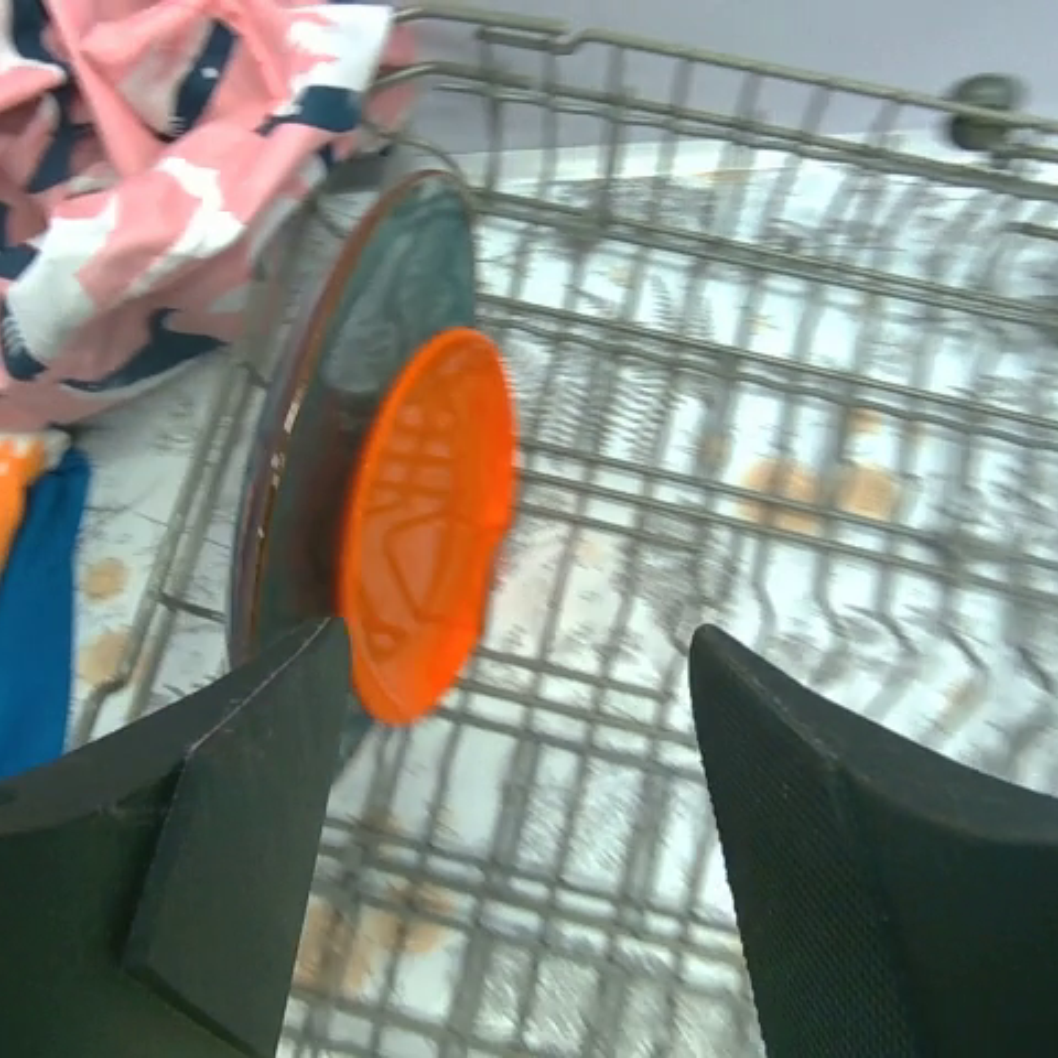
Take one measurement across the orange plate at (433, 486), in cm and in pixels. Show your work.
Real size: about 14.5 cm
Opposite edges: (375, 717), (476, 334)
Size in pixels = sqrt((476 - 375)^2 + (717 - 334)^2) = 396 px
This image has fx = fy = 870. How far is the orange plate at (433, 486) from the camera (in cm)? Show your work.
Distance = focal length * real size / size in pixels = 870 * 14.5 / 396 = 31.9 cm
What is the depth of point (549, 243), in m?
0.439
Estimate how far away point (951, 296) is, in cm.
42.7
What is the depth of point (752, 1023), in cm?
35.6
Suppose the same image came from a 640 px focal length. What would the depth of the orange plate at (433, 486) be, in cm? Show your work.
Distance = focal length * real size / size in pixels = 640 * 14.5 / 396 = 23.4 cm
